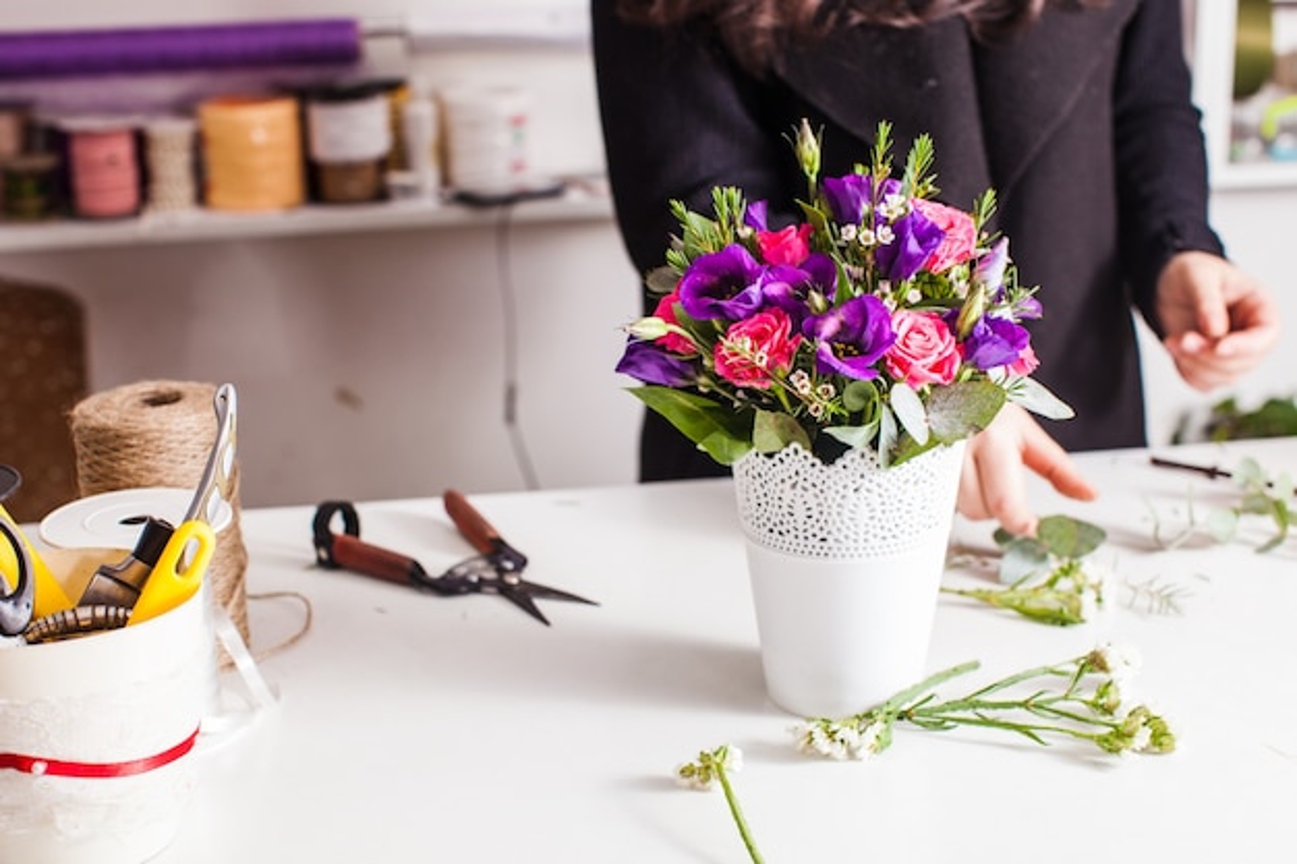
1. dist the pair of scissors near (452, 581) to the white ceramic vase near (844, 570)?
A) 0.32 metres
B) 0.57 metres
A) 0.32 metres
2. Tell me how wide the pair of scissors near (452, 581) is.
A) 0.24 metres
B) 0.07 metres
C) 0.13 metres
D) 0.04 metres
B) 0.07 metres
3. Give the 3D distance separating the flower bouquet near (838, 400) and the electrical cable on wall near (510, 347).
A) 0.84 metres
B) 0.48 metres
C) 1.46 metres
D) 0.28 metres
C) 1.46 metres
4. Tell me which of the white ceramic vase and the pair of scissors near (452, 581) is more distant from the lens.
A) the pair of scissors
B) the white ceramic vase
A) the pair of scissors
